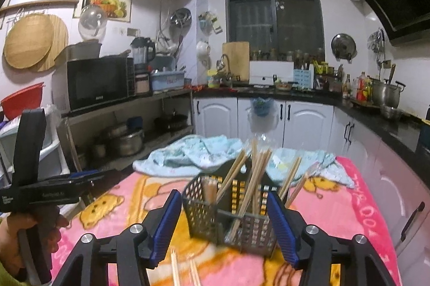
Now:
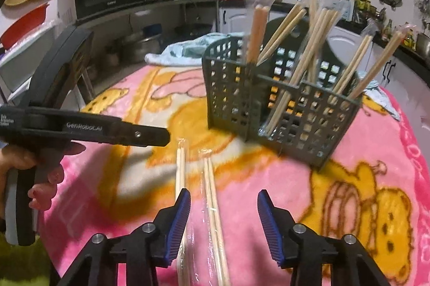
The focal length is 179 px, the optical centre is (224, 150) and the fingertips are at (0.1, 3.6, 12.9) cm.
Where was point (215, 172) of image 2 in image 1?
[198, 268]
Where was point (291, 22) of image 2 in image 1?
[239, 164]
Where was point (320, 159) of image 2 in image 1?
[269, 251]
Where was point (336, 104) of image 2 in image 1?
[269, 223]
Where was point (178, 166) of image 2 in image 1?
[173, 265]
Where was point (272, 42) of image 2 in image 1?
[226, 180]
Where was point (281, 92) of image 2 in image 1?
[235, 217]
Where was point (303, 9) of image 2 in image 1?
[247, 154]
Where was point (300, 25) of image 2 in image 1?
[246, 163]
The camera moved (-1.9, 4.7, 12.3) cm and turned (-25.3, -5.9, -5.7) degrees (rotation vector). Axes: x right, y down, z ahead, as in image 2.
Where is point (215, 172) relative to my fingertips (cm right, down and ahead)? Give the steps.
Match in image 1: (198, 268)
Lens distortion: too large to triangulate
Estimated depth ≈ 21.0 cm
Right of the camera = (x − centre x) × depth / focal length = (215 − 224) × 21.0 / 179 = -1.1 cm
Down from the camera = (y − centre y) × depth / focal length = (172 − 150) × 21.0 / 179 = 2.6 cm
From the fingertips = (right, down, depth) − fingertips = (-1.1, 2.6, 21.0) − (0.1, 3.6, 12.9) = (-1.2, -1.0, 8.1) cm
Between the fingers? no
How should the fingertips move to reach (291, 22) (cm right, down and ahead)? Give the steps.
Match in image 1: (239, 164)
Lens distortion: too large to triangulate
Estimated depth ≈ 15.8 cm
Right of the camera ≈ 7.9 cm
Down from the camera ≈ -14.9 cm
From the fingertips = (right, down, depth) − fingertips = (7.9, -14.9, 15.8) − (0.1, 3.6, 12.9) = (7.8, -18.5, 2.9) cm
Between the fingers? no
